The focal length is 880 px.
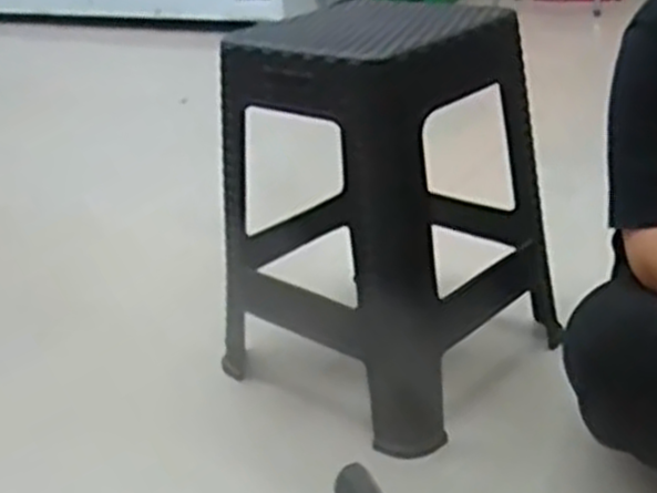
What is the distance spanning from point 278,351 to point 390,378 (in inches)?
12.33

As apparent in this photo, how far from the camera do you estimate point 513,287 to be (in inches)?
43.44

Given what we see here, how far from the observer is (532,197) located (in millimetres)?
1159

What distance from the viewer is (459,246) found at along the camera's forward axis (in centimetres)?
112.0

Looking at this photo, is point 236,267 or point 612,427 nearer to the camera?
point 612,427

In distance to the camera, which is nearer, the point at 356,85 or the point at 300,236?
the point at 356,85

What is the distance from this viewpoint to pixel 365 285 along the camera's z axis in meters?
1.065

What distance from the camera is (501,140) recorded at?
1140 millimetres

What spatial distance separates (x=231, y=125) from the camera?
1084 millimetres

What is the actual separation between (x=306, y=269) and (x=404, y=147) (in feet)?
1.257

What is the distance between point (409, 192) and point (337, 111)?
0.456 feet

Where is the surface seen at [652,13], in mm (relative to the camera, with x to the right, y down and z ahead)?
(319, -229, 856)

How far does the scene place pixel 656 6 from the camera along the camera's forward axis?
0.855 meters

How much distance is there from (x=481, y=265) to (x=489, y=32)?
285 mm

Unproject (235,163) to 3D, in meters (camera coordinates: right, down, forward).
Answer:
(-0.120, -0.108, 1.134)

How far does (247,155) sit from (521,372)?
1.530 ft

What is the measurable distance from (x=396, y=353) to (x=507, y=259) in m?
0.190

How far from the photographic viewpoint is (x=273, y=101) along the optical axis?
1032 mm

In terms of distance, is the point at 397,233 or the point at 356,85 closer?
the point at 356,85

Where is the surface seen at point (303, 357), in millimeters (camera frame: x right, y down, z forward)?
(-39, 169, 1344)

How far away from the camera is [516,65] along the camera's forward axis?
1.086m

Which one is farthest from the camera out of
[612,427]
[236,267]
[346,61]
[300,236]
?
[300,236]

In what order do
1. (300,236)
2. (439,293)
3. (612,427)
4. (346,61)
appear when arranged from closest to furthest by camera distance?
1. (612,427)
2. (346,61)
3. (439,293)
4. (300,236)
